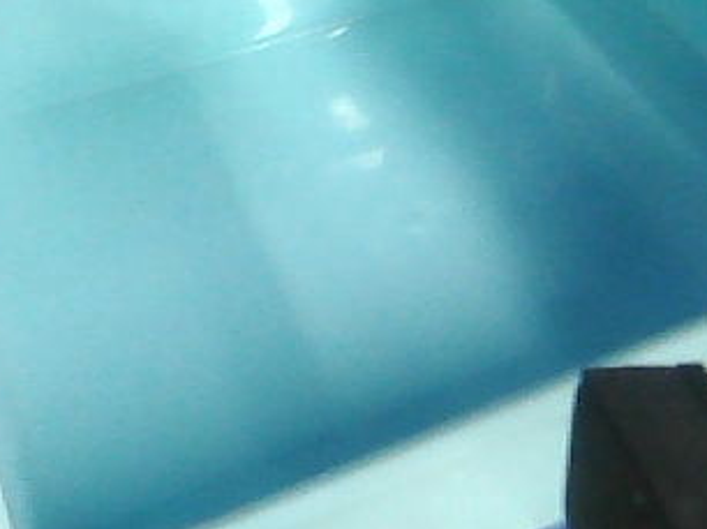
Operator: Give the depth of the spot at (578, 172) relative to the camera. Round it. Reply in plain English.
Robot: The spot at (578, 172) lies at roughly 41 centimetres from the camera.
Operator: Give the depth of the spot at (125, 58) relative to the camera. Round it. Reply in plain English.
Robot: The spot at (125, 58) lies at roughly 41 centimetres from the camera.
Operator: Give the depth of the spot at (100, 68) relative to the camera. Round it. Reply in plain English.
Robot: The spot at (100, 68) lies at roughly 41 centimetres from the camera.
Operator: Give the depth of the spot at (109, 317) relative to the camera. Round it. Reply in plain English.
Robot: The spot at (109, 317) lies at roughly 39 centimetres from the camera.
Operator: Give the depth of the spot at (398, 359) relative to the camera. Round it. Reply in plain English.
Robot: The spot at (398, 359) lies at roughly 37 centimetres from the camera.
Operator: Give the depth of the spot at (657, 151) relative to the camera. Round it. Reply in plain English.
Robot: The spot at (657, 151) lies at roughly 42 centimetres from the camera.
